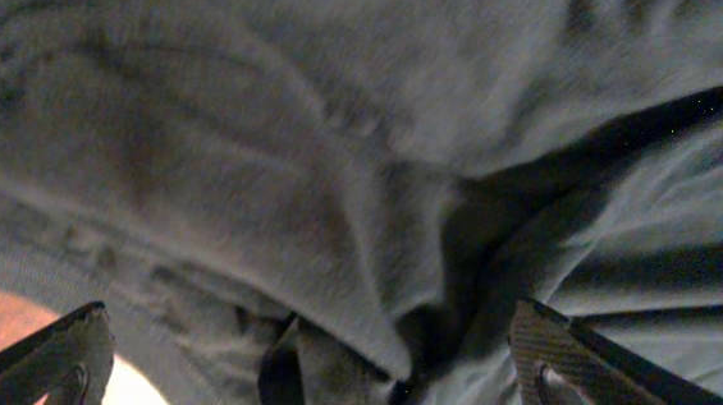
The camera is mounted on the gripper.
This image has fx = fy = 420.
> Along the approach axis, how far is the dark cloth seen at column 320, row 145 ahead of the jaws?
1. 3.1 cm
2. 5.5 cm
2
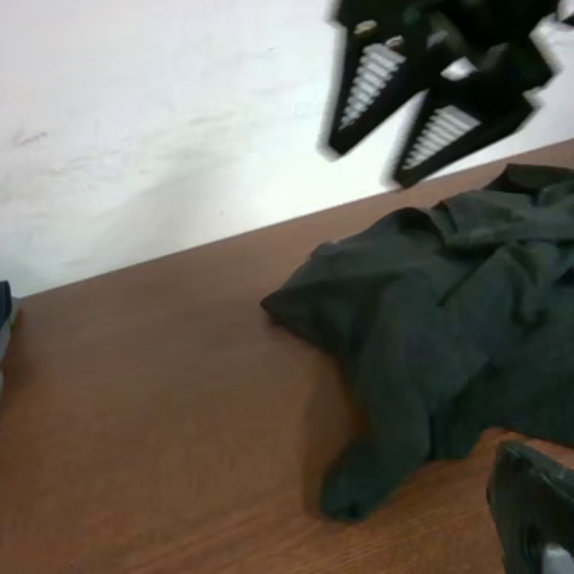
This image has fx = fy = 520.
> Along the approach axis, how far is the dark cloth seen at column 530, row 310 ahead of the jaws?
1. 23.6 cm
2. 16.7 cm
1
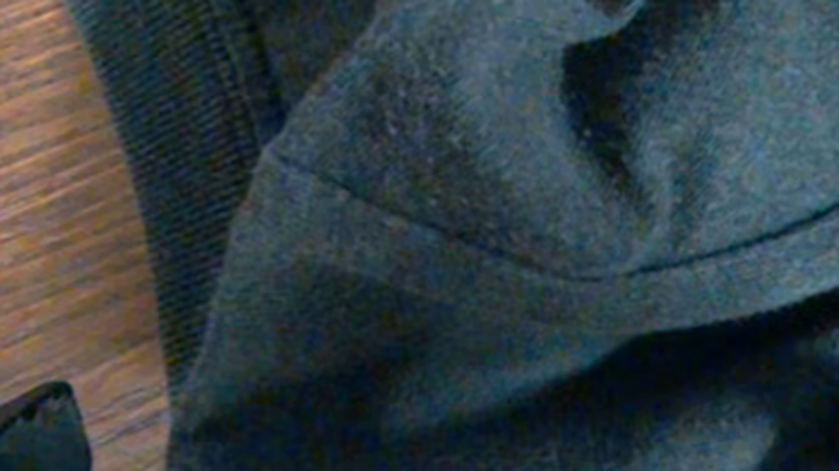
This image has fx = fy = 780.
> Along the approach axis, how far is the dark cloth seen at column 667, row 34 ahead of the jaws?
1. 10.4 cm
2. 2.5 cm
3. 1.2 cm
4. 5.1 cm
2
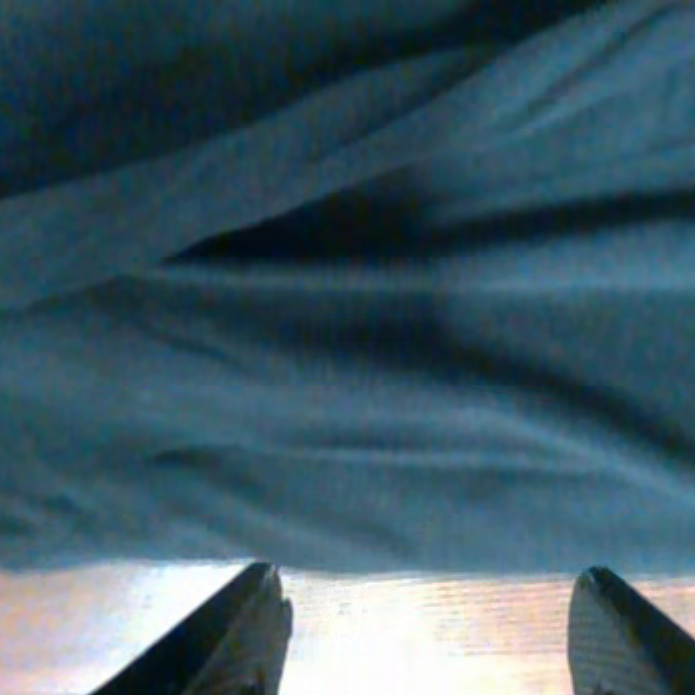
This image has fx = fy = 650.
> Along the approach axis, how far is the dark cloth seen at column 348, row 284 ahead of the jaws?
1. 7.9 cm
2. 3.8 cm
1
